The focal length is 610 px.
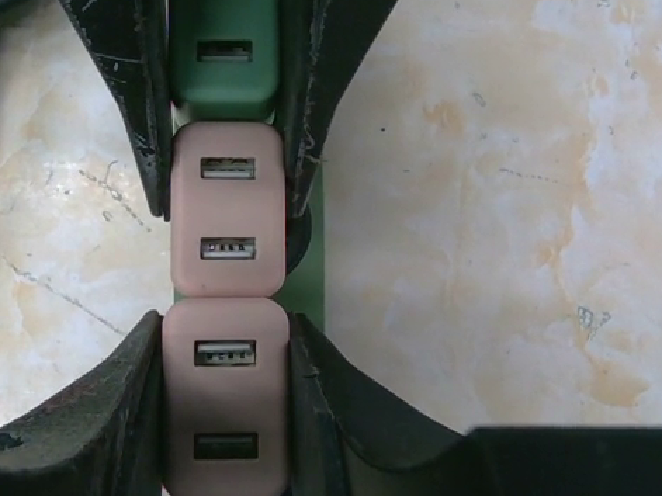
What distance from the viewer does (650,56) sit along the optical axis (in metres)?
0.23

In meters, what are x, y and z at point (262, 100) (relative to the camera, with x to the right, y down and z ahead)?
(-0.015, -0.032, 0.133)

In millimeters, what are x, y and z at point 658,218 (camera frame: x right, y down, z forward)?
(116, -11, 234)

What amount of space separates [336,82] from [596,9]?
159 mm

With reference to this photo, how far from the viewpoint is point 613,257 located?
0.756 feet

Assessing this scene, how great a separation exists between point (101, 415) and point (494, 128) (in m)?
0.18

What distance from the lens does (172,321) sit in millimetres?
117

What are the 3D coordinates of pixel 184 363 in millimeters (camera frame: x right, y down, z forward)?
(-29, 22, 116)

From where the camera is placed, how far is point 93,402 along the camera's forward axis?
85 mm

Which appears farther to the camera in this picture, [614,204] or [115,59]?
[614,204]

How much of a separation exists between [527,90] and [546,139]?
0.062 feet

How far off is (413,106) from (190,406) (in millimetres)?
143

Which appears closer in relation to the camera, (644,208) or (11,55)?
(11,55)

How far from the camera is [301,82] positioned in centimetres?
11.7

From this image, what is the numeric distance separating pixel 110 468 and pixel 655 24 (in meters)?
0.25

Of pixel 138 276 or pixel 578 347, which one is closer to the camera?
pixel 138 276

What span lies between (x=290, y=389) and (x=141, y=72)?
6.7 centimetres

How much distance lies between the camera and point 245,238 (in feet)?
0.42

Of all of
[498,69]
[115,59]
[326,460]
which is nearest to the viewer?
[326,460]

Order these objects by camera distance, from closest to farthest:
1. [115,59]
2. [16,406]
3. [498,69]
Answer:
[115,59], [16,406], [498,69]

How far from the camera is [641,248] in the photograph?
0.23 meters

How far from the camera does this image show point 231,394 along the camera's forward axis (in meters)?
0.12

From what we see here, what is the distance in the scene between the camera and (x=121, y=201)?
20.2 centimetres
